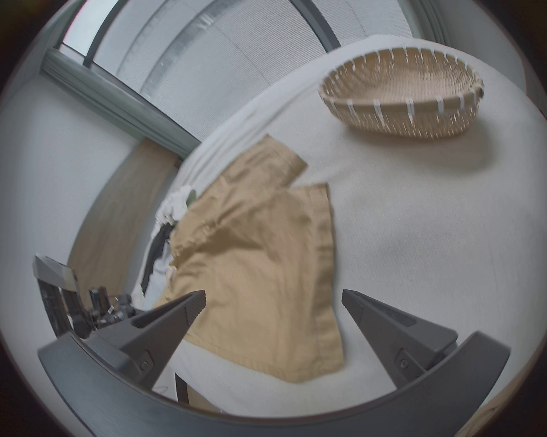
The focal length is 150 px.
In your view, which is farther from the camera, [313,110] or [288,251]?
[313,110]

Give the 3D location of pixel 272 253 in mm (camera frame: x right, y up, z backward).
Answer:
(-1, -49, -209)

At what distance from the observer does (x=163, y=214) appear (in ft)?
1.89

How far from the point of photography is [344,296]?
3.49 inches

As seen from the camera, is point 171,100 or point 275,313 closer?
point 275,313

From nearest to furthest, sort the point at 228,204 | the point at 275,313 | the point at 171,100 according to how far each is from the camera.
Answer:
the point at 275,313 < the point at 228,204 < the point at 171,100

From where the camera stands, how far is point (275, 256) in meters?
0.20

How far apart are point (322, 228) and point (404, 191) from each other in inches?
4.01

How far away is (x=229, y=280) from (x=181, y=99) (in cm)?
146.6

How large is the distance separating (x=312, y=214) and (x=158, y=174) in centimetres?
137.4

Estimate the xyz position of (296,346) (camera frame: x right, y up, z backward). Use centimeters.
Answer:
(2.5, -13.7, -12.6)

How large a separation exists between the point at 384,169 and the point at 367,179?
2.4 cm

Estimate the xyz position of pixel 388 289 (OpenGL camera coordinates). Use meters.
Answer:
(0.106, -0.065, -0.106)

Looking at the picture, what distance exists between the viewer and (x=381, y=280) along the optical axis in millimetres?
113

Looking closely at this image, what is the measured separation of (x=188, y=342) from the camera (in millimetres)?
231

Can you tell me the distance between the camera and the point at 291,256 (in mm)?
188

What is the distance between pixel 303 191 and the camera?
0.20 metres

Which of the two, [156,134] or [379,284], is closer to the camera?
[379,284]

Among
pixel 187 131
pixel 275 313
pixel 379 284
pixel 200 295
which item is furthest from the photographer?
pixel 187 131

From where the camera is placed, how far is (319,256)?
144 millimetres

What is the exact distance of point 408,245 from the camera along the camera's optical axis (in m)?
0.11

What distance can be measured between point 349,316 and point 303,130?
339mm

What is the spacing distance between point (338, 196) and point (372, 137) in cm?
11.1
